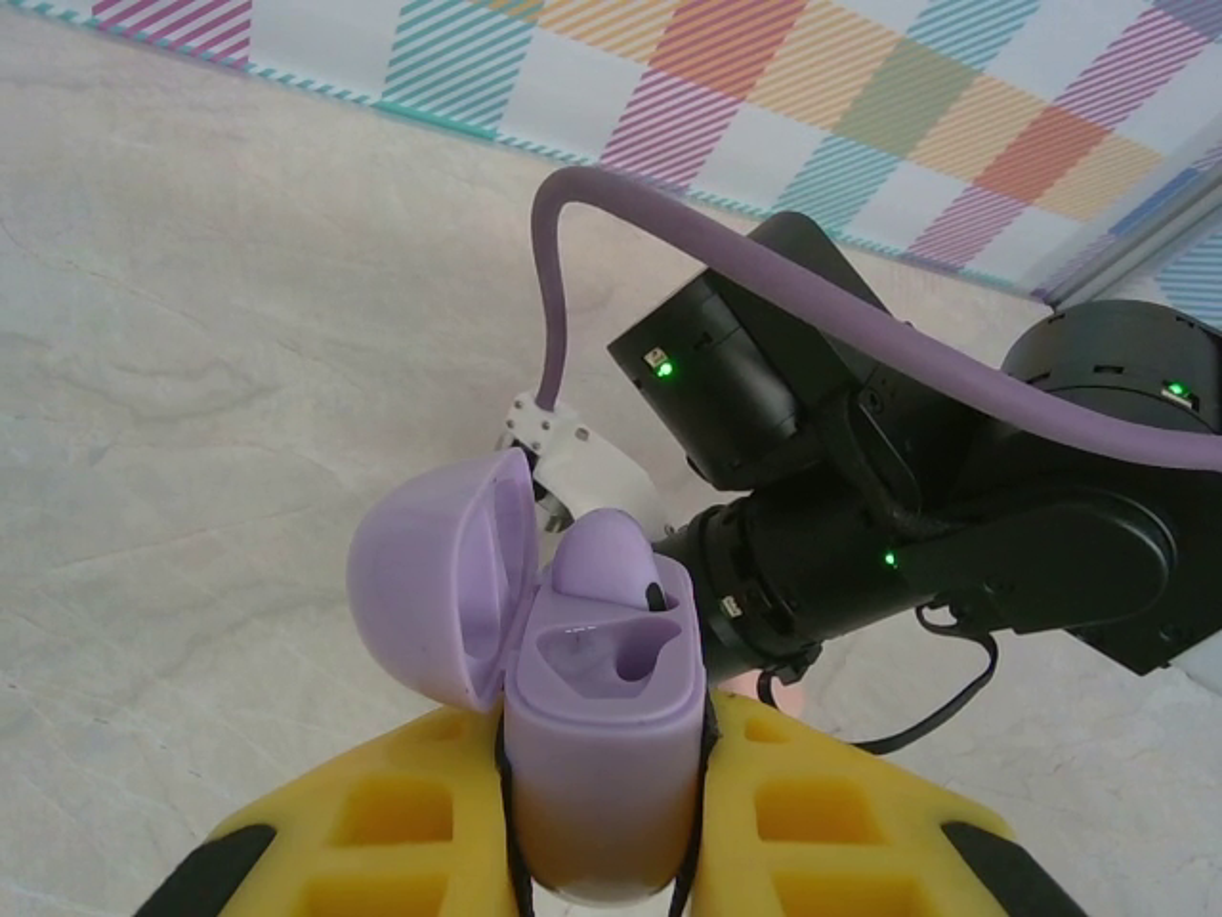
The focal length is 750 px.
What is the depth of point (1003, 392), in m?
0.14
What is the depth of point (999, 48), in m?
0.58
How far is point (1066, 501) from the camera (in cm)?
15.8
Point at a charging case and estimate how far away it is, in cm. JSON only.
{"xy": [596, 736], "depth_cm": 6.7}
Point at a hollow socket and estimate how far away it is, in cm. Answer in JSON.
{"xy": [611, 660], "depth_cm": 8.2}
